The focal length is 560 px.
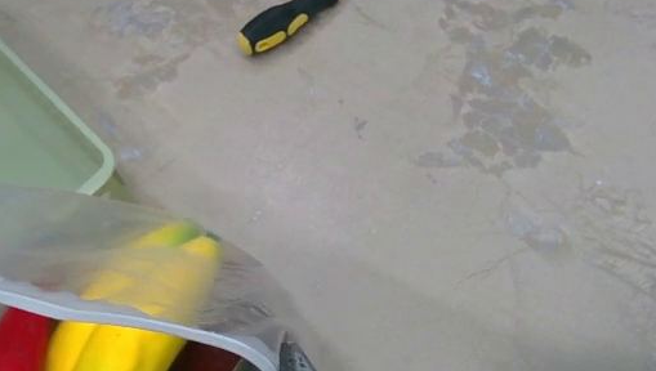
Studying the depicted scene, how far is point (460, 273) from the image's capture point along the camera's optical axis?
403 millimetres

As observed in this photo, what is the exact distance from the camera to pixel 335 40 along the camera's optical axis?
0.499 m

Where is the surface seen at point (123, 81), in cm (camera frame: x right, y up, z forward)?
(-18.4, 9.3, 49.3)

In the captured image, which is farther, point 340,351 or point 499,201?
point 499,201

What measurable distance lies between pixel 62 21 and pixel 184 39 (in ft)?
0.424

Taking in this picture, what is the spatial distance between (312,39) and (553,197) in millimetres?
240

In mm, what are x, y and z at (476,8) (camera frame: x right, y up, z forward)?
(128, 154, 507)

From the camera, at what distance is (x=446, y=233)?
41.7cm

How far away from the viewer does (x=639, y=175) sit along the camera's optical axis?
1.410 ft

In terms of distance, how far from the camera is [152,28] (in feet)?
1.697

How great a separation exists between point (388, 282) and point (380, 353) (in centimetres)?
5.1

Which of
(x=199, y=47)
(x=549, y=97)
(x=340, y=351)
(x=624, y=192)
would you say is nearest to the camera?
(x=340, y=351)

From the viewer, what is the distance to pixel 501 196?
1.404 ft

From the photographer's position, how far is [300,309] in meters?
0.396

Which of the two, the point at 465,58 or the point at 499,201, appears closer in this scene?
the point at 499,201

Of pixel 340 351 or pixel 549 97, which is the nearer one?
pixel 340 351

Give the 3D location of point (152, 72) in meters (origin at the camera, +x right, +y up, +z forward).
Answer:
(-0.157, 0.101, 0.495)

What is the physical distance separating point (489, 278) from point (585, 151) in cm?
12.9

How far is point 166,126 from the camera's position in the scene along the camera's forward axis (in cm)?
47.0

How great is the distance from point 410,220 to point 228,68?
0.209 metres

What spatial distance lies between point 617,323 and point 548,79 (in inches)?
7.86

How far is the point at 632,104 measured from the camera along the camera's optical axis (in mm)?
457

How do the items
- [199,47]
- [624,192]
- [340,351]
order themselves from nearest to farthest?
[340,351]
[624,192]
[199,47]
